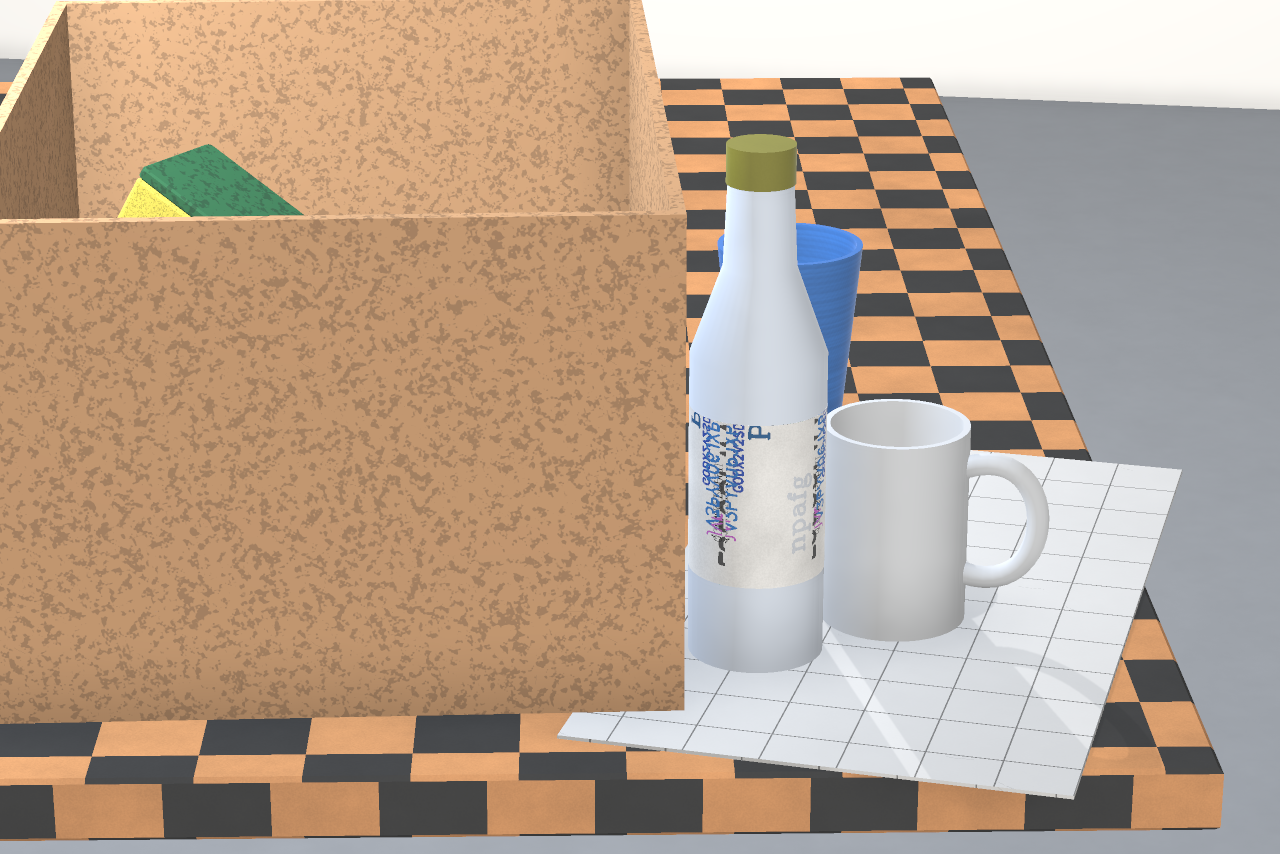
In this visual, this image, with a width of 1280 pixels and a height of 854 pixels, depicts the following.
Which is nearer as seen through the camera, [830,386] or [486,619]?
[486,619]

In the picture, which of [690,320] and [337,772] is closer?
[337,772]

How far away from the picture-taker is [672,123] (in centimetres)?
233.3

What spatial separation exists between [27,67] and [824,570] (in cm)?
44.7

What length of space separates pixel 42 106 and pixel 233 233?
0.303 m

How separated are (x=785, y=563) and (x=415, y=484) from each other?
171 mm

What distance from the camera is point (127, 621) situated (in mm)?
1390

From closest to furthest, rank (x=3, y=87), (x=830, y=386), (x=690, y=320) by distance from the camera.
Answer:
(x=830, y=386) < (x=690, y=320) < (x=3, y=87)

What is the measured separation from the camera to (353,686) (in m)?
1.405

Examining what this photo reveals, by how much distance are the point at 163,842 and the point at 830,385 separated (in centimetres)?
114.6

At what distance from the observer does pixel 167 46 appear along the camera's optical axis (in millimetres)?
1707

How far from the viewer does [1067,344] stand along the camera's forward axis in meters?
3.835

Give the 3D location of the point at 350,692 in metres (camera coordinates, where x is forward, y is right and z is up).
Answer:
(1.406, -0.123, -0.112)

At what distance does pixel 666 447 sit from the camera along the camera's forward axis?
4.509 feet

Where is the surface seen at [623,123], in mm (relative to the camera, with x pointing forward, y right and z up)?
(1732, -9, 158)

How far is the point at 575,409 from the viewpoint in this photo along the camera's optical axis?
1367 millimetres

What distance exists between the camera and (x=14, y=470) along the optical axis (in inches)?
53.72
